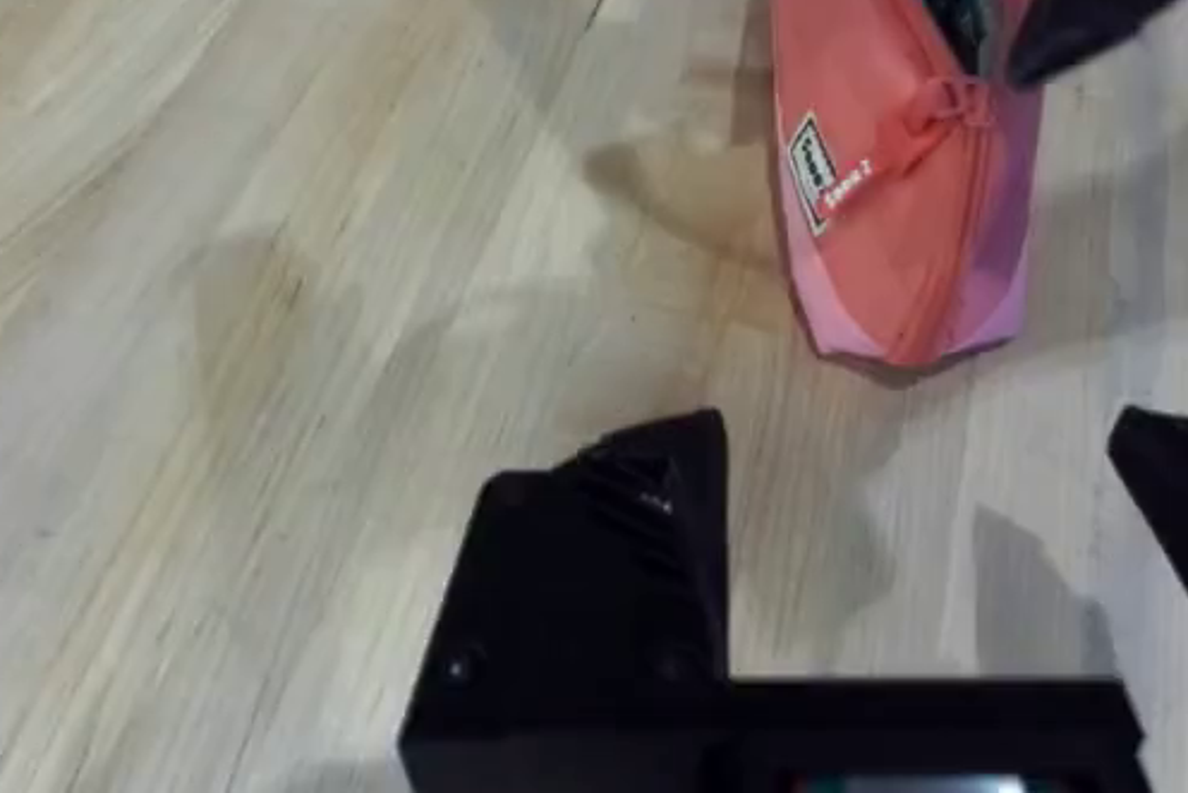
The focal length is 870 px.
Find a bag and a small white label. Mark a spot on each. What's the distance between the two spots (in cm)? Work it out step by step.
Bag: at (908, 132), depth ≈ 26.0 cm
Small white label: at (813, 166), depth ≈ 29.5 cm
Difference across the image ≈ 2.5 cm
Depth difference = 29.5 - 26.0 = 3.5 cm
Straight-line distance = sqrt(difference across the image^2 + depth difference^2) = sqrt(2.5^2 + 3.5^2) = 4.3 cm
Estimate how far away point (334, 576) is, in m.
0.264
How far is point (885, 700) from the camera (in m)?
0.093
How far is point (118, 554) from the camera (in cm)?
26.1
